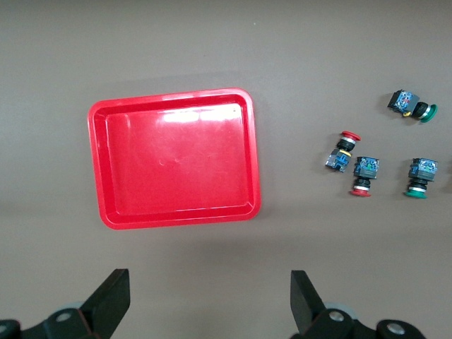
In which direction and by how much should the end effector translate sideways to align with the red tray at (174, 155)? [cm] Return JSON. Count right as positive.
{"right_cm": -10.3}
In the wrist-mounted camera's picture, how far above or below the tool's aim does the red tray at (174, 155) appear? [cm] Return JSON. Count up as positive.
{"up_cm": 6.1}
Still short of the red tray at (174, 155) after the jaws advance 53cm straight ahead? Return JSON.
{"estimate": false}
